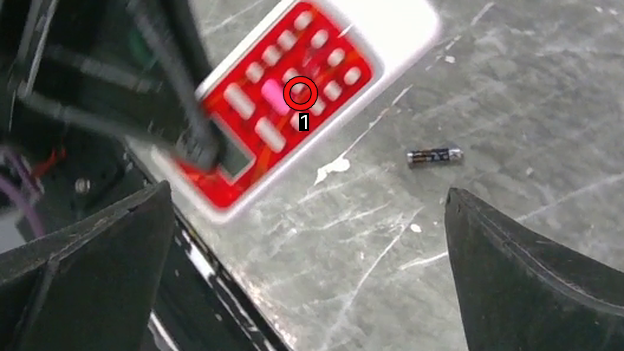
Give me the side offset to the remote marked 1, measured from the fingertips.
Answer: Left by 0.5 cm.
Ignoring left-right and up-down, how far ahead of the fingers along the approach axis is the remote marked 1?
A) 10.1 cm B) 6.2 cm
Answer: B
